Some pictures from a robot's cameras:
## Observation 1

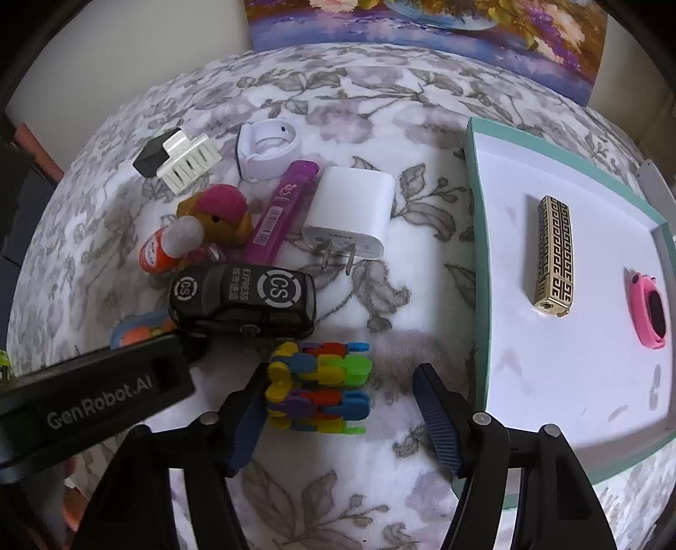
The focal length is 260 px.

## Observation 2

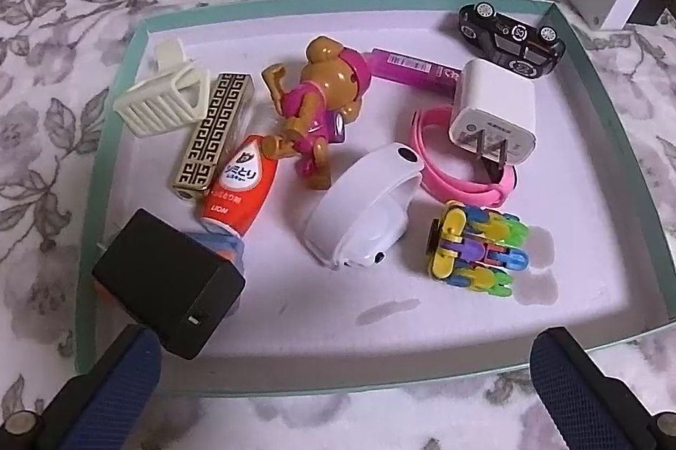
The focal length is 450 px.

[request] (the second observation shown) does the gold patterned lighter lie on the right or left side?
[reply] Left.
